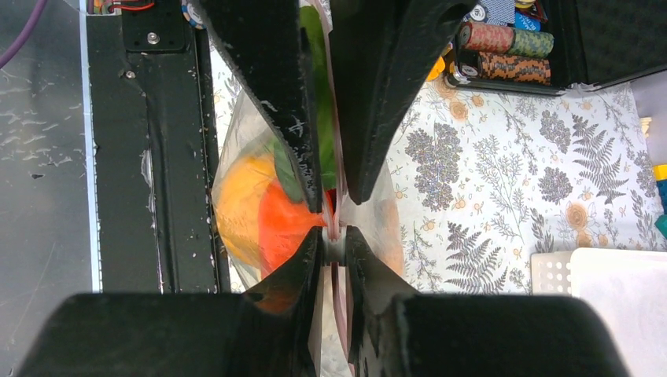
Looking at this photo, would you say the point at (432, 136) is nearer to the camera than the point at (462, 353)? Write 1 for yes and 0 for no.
0
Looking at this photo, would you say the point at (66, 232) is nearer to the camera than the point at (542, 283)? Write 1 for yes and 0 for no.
1
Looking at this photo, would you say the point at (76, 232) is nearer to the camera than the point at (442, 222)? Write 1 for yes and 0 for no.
1
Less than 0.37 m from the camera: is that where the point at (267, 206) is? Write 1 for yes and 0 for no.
1
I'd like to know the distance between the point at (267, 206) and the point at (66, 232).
Around 0.327 m.
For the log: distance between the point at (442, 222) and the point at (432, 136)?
0.126 m
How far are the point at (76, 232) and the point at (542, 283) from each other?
Estimated: 0.589 m.
